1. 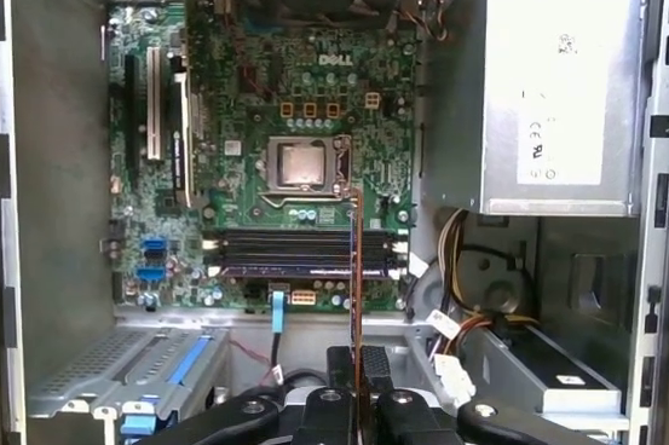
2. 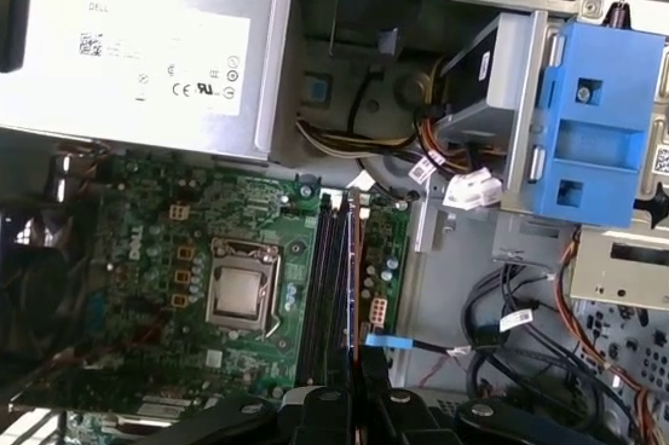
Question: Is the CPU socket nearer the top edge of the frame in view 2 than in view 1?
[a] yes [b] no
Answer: b

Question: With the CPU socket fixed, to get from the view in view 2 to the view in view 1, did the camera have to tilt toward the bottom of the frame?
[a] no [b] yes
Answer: b

